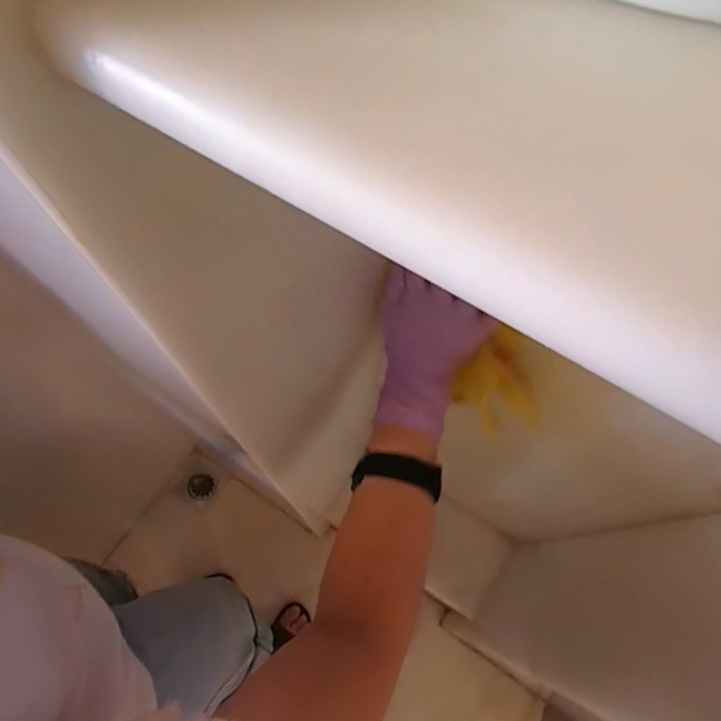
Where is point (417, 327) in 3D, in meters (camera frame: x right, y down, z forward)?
(0.047, -0.027, 0.421)

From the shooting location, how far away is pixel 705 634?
426 mm

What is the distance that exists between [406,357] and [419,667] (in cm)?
100.8

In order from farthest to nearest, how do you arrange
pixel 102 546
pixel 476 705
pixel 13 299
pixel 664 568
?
1. pixel 102 546
2. pixel 476 705
3. pixel 13 299
4. pixel 664 568

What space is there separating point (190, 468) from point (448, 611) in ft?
2.41

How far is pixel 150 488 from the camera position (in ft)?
4.35

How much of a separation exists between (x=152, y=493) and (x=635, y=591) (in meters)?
1.16

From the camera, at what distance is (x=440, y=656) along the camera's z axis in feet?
3.77

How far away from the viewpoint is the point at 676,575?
0.48 metres

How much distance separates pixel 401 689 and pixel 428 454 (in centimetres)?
98.7

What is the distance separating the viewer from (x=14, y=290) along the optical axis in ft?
2.42

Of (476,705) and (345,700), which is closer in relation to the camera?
(345,700)

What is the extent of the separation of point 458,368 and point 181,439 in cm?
108.7

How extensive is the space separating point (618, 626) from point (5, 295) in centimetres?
87.7

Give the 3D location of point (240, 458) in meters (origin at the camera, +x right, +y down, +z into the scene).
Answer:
(-0.320, 0.264, 1.370)

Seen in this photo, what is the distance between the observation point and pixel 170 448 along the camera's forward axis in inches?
53.24

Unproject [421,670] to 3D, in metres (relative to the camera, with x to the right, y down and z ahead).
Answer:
(0.137, 0.698, 1.152)

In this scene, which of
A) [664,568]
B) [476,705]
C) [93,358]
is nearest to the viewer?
[664,568]

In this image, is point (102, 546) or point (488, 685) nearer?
point (488, 685)

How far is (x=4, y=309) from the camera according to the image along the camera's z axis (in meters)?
0.74

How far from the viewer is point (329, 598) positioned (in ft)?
1.25

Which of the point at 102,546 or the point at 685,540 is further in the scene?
the point at 102,546

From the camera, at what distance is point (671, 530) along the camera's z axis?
519 mm
